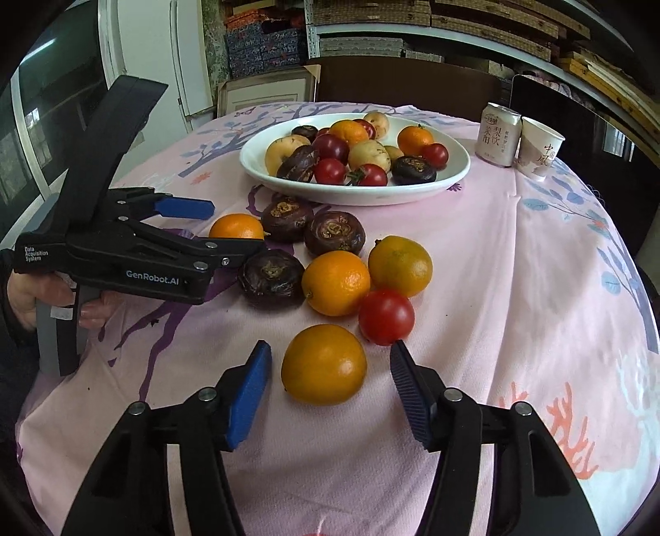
**Estimate the distance from the camera to the spot at (191, 96). (in mm) A rough figure will do.**
990mm.

**How much is the distance from the spot at (394, 468) to the spot at (363, 68)? (in mm) A rough figure will do.**
1265mm.

**What is the distance between the camera and the spot at (344, 309)? (in mm) A rough figure will do.**
131mm.

**What depth does the camera see the spot at (138, 372) at? (in mm) A rough figure will do.**
123mm.

